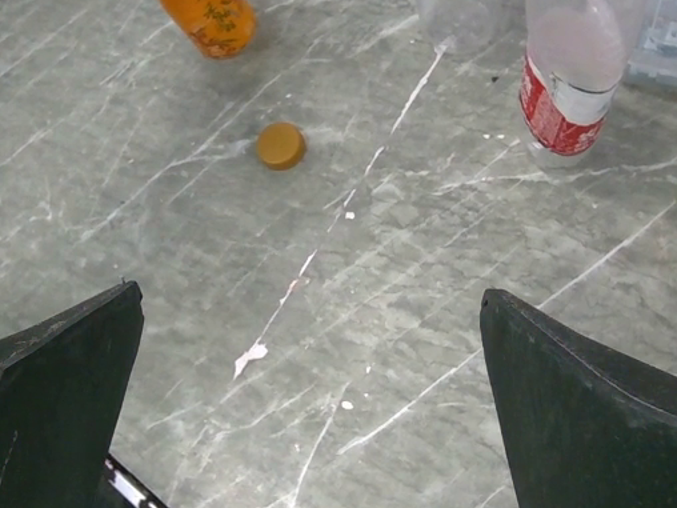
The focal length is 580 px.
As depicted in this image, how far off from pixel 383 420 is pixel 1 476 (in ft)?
1.114

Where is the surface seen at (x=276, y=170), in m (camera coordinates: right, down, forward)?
(-0.052, -0.071, 0.483)

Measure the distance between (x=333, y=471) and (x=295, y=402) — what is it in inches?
2.15

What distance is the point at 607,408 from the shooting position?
8.2cm

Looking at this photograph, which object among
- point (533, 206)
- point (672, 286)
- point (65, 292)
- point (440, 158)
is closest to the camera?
point (672, 286)

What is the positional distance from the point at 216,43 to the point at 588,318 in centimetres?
37.7

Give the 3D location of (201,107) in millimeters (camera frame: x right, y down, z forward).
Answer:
(-125, -134, 521)

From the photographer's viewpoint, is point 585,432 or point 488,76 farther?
point 488,76

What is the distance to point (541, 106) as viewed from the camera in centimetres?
36.0

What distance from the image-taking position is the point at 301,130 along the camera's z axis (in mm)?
488

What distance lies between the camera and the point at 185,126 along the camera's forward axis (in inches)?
20.47

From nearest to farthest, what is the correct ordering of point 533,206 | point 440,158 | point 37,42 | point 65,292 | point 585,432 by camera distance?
point 585,432
point 533,206
point 440,158
point 65,292
point 37,42

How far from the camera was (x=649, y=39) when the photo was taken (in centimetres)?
40.2

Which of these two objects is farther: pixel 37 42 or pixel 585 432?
pixel 37 42

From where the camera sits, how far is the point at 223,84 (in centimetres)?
52.2

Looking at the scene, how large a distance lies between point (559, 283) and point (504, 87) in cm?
16.1

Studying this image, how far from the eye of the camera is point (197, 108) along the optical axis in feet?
1.714

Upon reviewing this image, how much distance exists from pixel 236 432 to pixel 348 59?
0.319 meters

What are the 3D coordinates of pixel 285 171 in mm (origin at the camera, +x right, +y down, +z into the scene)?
(-44, -70, 481)

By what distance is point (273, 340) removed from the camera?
1.457 feet

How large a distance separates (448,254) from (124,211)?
28.7 centimetres

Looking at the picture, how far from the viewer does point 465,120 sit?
45.4 cm

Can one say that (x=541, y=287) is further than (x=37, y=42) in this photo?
No
